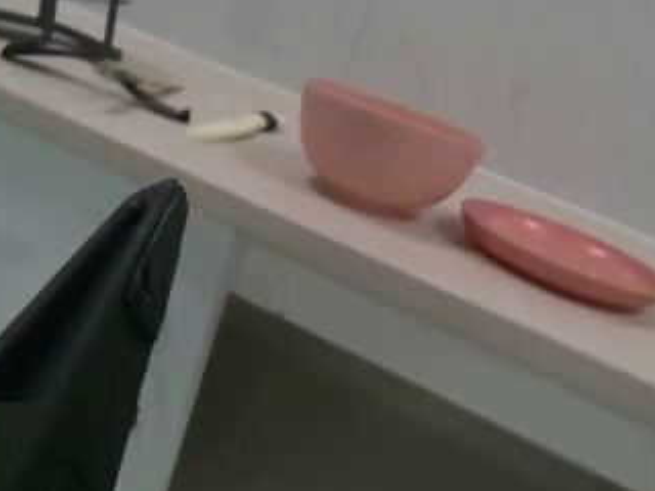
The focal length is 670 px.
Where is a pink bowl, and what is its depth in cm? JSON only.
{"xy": [391, 158], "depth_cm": 44.0}
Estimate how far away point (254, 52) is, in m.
1.07
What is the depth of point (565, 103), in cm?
90.1
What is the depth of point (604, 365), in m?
0.34
